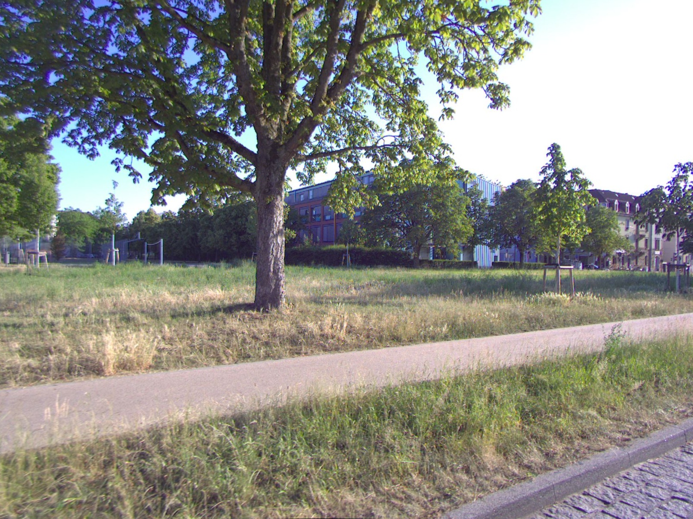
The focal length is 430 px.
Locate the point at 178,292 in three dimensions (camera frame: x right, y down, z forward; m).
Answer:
(-4.03, 0.76, 10.05)

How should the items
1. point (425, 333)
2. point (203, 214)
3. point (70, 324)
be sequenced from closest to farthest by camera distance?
point (70, 324) < point (425, 333) < point (203, 214)

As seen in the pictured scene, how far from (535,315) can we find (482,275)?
7.52 m

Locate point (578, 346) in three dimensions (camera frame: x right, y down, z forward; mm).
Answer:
(3275, 1180, 6169)

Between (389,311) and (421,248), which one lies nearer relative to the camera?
(389,311)

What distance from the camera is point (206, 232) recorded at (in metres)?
55.1

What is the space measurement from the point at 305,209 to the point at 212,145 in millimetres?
53630

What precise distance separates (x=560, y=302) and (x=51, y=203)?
23.5m

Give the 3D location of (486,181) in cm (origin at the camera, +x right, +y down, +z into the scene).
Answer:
(2268, -1227, 7037)

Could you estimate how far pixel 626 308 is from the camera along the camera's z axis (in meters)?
11.4

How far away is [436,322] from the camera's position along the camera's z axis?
7847 millimetres

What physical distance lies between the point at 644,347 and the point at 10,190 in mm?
28950

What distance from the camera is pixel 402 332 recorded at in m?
7.15

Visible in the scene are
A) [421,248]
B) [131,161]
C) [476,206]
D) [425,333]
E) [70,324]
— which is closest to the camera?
[70,324]

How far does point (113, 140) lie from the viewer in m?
10.1

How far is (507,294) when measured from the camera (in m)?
11.6

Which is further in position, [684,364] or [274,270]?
[274,270]

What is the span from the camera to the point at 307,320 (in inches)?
272

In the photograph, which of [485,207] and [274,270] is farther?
[485,207]

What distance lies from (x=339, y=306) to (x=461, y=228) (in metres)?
33.5

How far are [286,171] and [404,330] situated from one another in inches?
254

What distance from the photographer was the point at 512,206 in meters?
50.7

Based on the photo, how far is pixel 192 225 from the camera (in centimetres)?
6748
